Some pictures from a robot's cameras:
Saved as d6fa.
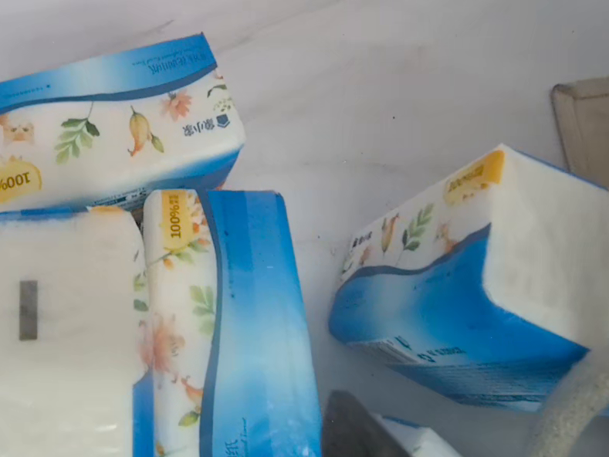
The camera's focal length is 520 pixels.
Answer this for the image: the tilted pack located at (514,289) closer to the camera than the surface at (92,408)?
No
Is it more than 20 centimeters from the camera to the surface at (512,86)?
Yes
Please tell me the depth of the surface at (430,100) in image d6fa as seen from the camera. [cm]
Close to 40.1 centimeters.
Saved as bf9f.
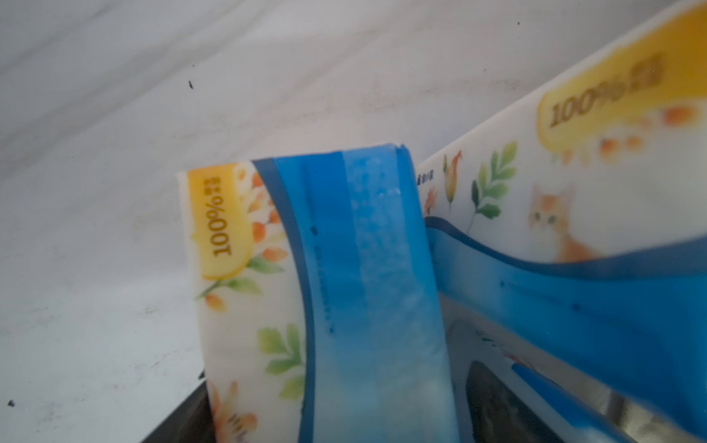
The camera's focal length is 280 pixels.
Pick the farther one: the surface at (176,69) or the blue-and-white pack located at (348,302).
Farther: the surface at (176,69)
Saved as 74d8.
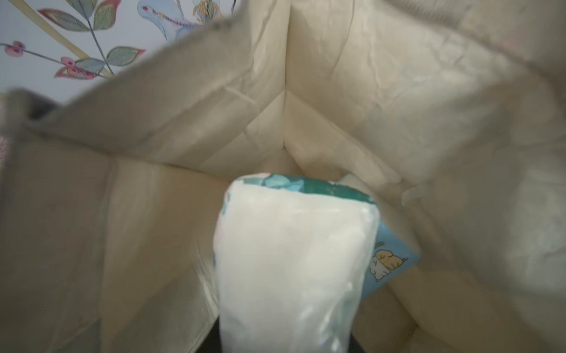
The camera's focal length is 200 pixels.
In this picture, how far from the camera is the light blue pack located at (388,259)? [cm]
The camera is 19.0 centimeters from the light blue pack located at (388,259).
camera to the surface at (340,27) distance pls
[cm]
I'd estimate 12.2 centimeters.
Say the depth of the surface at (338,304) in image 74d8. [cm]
It's about 6.0 centimeters away.
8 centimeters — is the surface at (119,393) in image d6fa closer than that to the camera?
No
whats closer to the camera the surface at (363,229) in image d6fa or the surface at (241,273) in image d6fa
The surface at (241,273) in image d6fa, I think.
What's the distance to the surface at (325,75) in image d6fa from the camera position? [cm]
Somewhere near 37.8 centimeters.
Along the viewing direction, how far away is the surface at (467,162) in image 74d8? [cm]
It's roughly 13.7 centimeters from the lens.
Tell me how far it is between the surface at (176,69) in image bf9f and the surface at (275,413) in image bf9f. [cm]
Best guess: 16.5 centimeters.
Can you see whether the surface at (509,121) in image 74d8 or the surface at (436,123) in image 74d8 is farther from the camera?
It would be the surface at (436,123) in image 74d8.
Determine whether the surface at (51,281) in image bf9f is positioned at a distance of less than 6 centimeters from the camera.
No
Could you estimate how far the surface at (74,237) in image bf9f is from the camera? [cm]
The surface at (74,237) in image bf9f sits about 14.5 centimeters away.
